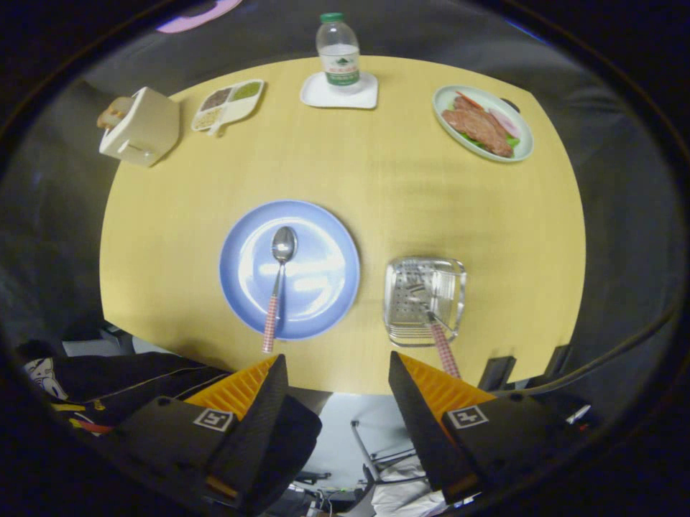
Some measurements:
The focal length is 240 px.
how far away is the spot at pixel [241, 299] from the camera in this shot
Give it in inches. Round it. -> 13
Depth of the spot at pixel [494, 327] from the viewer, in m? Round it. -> 0.28
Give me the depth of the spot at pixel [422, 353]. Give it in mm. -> 294
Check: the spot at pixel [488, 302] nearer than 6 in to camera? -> Nope
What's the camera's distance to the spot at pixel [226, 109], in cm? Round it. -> 35
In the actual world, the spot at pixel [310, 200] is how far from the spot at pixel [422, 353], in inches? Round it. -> 12
